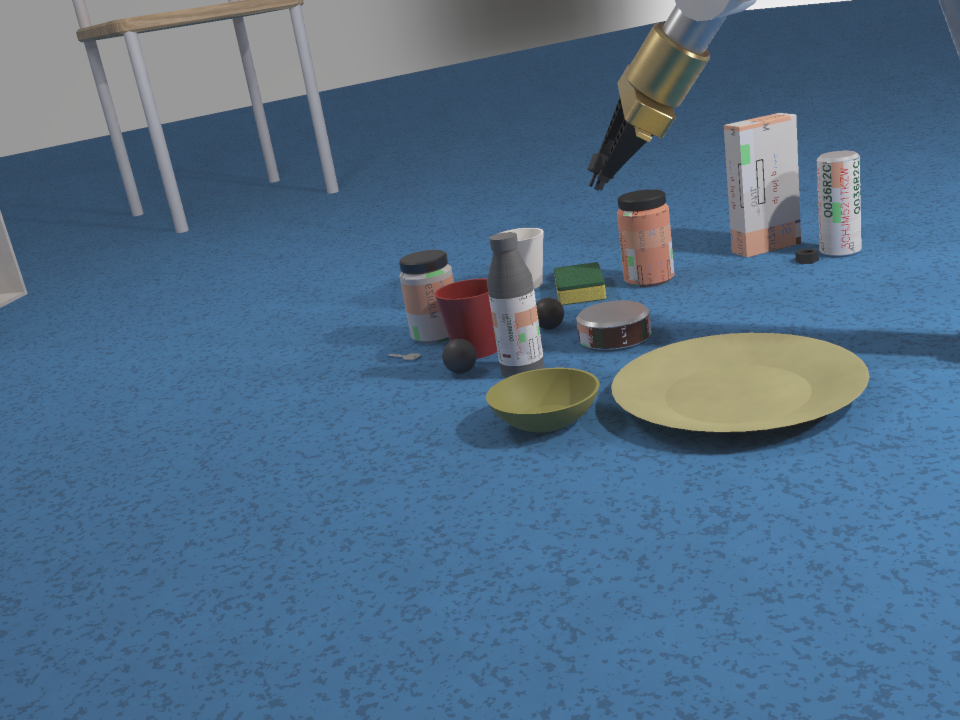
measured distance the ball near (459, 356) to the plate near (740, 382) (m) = 0.31
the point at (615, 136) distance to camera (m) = 1.21
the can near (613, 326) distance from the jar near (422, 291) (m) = 0.25
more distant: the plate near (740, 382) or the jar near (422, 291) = jar
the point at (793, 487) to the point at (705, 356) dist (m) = 0.28
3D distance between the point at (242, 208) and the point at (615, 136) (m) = 1.40
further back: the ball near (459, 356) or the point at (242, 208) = point at (242, 208)
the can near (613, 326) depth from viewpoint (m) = 1.12
